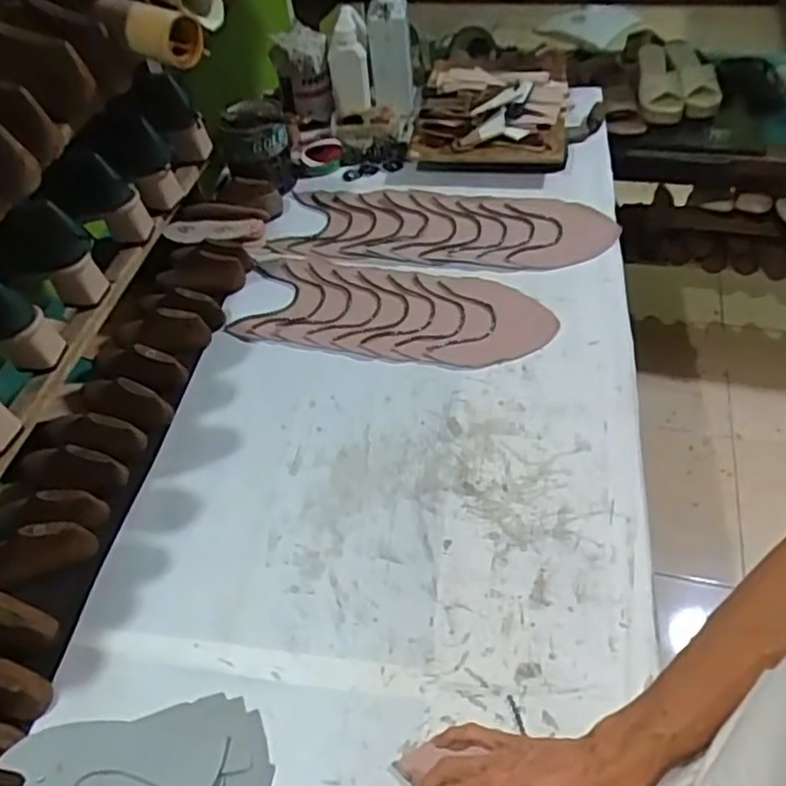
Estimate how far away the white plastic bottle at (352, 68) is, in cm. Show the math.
Opposite edges: (344, 6), (352, 114)
Physical size ≈ 20.0 cm
Apparent size = √((352 − 344)² + (114 − 6)²) = 108 px
Focal length ≈ 660 px
Depth = focal length × physical size / apparent size = 660 × 20.0 / 108 = 122.2 cm
